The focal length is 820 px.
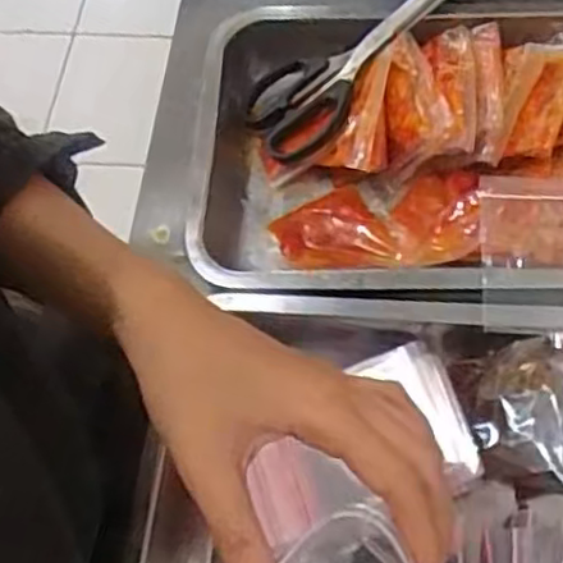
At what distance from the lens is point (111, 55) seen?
5.615ft

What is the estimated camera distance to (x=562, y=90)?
499 mm

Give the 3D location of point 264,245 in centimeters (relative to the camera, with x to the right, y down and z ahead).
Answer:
(-1.0, -2.5, 53.2)

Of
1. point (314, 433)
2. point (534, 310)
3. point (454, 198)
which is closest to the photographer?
point (314, 433)

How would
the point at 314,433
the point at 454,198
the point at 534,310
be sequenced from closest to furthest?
the point at 314,433
the point at 534,310
the point at 454,198

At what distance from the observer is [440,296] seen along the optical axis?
1.532 ft

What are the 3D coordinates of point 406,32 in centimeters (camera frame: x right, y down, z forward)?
(8.3, -16.6, 52.5)

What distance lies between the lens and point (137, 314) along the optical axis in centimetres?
35.0

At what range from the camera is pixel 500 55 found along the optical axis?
50.6cm

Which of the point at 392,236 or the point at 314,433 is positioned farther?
the point at 392,236

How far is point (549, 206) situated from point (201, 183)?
0.219m

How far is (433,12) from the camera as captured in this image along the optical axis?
53.9 cm

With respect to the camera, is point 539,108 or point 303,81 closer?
point 539,108

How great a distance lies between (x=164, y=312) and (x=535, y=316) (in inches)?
8.62

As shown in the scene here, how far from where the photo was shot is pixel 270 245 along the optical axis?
530 mm

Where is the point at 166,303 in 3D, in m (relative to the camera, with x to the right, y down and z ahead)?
(-0.046, 0.007, 0.352)

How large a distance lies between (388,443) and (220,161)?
0.957ft

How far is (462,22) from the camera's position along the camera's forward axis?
51.9 centimetres

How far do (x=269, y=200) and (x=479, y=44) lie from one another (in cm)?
17.4

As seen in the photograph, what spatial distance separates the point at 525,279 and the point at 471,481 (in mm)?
113

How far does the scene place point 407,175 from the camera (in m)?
0.523

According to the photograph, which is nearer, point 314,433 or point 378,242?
point 314,433

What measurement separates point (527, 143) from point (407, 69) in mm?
94
